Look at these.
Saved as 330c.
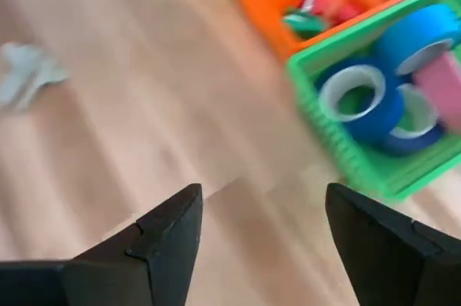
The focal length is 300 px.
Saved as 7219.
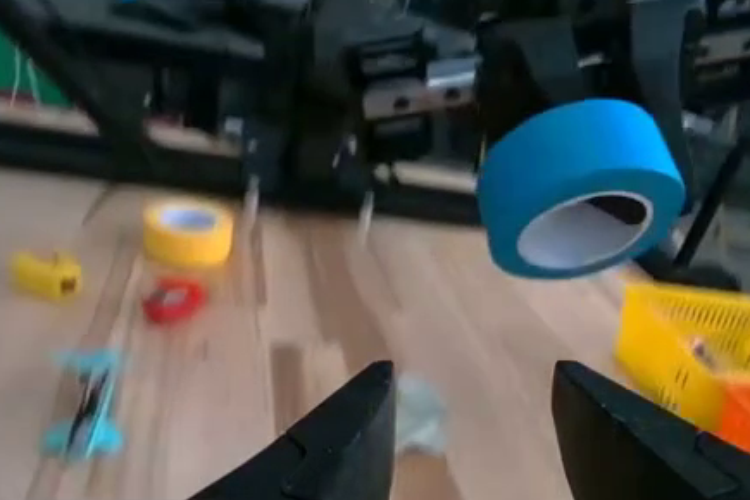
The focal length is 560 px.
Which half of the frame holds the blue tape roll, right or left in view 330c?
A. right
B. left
A
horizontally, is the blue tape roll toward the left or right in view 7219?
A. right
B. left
A
